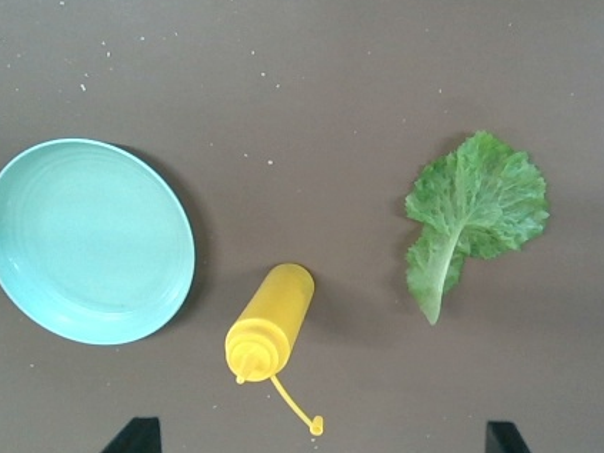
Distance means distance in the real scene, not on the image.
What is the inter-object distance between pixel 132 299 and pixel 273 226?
161 millimetres

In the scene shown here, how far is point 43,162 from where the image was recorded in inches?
20.70

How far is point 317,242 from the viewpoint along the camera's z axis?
20.49 inches

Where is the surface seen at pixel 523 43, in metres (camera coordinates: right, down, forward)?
(0.185, -0.154, 0.446)

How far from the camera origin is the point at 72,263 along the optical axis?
1.838 feet

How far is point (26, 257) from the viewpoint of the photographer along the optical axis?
0.561 metres

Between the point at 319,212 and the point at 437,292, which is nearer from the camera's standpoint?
the point at 437,292

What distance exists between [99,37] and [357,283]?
0.317 metres

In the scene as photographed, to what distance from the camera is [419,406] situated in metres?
0.549

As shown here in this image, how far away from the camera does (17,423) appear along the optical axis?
629 mm

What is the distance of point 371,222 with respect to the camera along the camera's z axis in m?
0.507

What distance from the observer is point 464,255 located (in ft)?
1.628

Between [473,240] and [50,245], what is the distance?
401 millimetres

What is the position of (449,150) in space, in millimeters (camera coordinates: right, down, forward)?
(131, -67, 480)

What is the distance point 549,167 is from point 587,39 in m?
0.111

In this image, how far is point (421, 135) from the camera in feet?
1.574

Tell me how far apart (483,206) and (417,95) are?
4.43 inches

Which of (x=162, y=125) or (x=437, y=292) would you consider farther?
(x=162, y=125)

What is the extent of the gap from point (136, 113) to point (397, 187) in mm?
244

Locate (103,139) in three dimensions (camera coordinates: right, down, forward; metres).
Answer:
(-0.179, -0.079, 0.527)

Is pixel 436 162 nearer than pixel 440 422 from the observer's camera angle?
Yes
